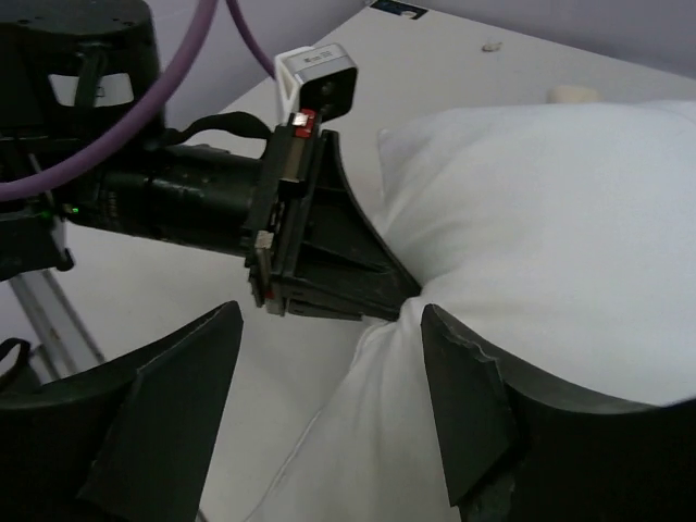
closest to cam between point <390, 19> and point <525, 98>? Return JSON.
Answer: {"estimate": "point <525, 98>"}
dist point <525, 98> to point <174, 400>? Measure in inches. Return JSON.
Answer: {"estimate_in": 23}
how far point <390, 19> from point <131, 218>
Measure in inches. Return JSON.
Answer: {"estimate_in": 26}
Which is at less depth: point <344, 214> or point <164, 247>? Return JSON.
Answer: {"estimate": "point <344, 214>"}
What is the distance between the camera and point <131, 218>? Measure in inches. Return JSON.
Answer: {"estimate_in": 9}
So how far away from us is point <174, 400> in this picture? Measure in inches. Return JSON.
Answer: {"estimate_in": 4}
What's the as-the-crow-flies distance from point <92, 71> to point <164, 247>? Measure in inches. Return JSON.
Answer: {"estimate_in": 15}
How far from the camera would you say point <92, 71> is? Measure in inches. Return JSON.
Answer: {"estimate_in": 7}
